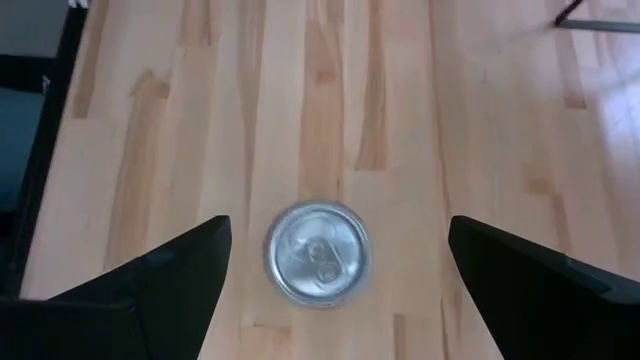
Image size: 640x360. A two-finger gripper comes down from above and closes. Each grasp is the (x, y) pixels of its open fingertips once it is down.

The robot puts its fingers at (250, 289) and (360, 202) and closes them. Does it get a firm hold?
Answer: Yes

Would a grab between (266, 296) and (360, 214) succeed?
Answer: Yes

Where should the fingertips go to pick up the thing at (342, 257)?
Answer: [[292, 197], [342, 315]]

